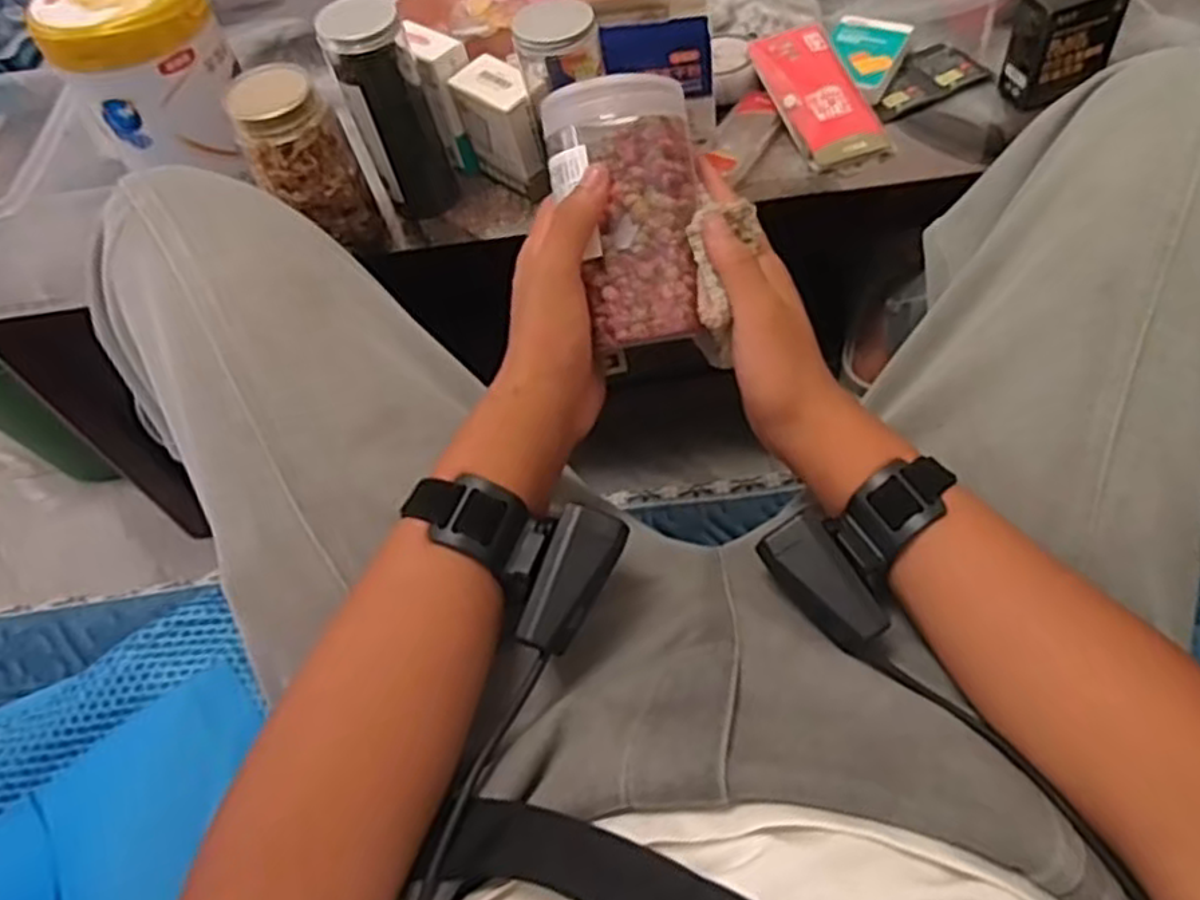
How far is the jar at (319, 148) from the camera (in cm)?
72.3
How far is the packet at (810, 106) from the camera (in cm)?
82.3
